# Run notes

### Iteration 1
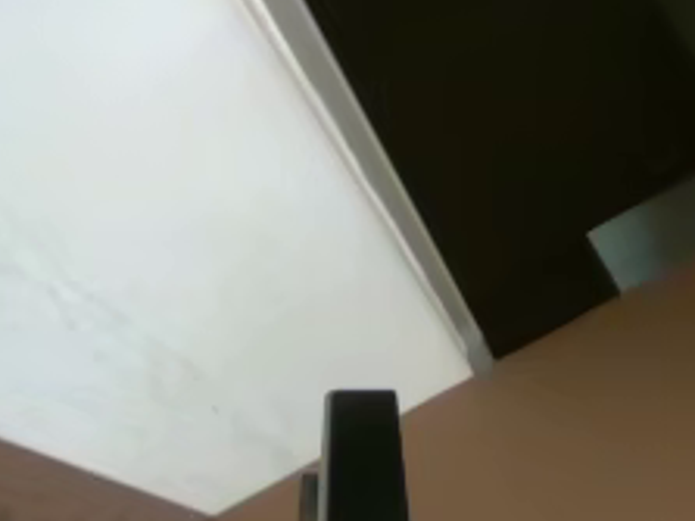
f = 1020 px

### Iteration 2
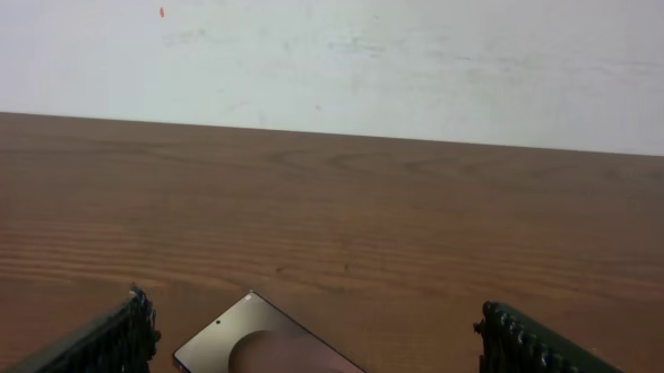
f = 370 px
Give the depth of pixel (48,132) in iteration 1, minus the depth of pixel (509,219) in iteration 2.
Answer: 4.9 inches.
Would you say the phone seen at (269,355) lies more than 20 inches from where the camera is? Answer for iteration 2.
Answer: No.
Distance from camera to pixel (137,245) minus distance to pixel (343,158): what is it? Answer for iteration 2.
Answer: About -7.8 inches.
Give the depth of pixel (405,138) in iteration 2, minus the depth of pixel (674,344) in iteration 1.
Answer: -17.1 inches.
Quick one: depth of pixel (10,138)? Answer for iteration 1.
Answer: About 22.2 inches.
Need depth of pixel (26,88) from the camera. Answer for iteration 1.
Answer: About 21.3 inches.
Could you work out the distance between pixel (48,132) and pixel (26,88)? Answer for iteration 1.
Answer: About 1.5 inches.
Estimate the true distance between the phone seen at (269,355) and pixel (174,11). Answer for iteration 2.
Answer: About 19.2 inches.
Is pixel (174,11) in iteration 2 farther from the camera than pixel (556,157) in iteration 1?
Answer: No.
